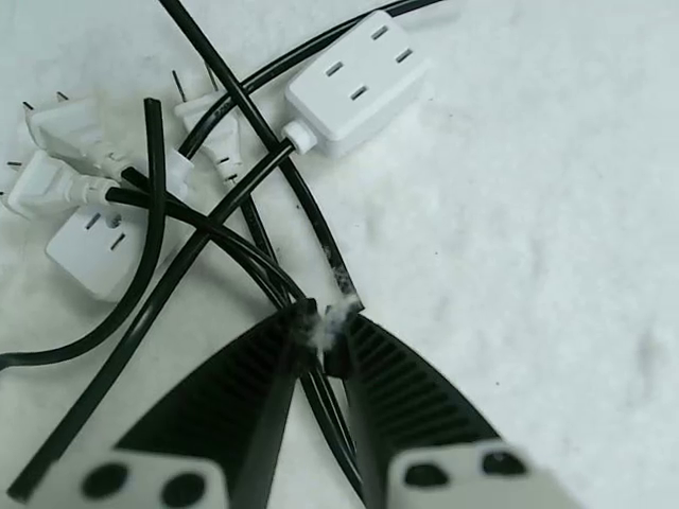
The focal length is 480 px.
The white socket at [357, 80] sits 165 millimetres from the camera.
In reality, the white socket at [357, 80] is 46 millimetres wide.
